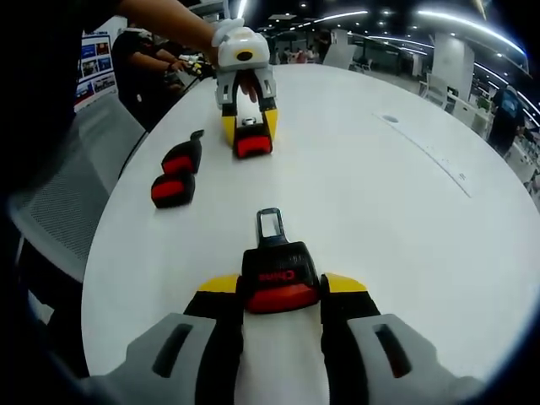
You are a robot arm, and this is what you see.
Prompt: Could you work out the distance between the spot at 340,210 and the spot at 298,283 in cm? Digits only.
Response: 9.3

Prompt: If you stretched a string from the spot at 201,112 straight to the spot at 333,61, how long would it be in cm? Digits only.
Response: 147.2

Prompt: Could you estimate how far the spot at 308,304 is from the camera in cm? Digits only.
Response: 9.1

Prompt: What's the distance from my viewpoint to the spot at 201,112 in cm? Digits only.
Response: 45.0

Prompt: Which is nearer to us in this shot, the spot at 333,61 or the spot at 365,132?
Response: spot at 365,132

